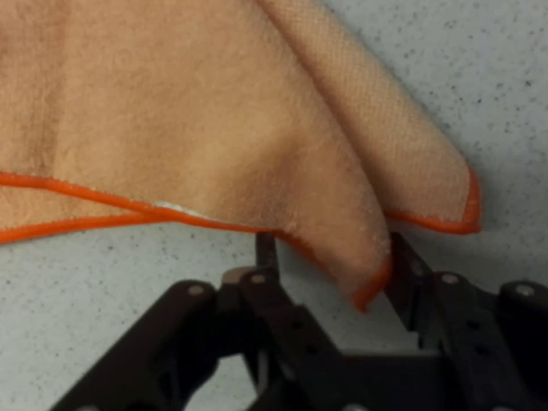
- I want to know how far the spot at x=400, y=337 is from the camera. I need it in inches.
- about 7.8 inches
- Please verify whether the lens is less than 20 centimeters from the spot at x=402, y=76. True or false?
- true
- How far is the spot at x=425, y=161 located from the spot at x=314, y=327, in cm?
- about 8.9 centimeters
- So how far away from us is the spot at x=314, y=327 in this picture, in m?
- about 0.097 meters
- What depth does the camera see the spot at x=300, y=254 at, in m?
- about 0.184 meters
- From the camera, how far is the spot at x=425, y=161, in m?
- about 0.158 meters
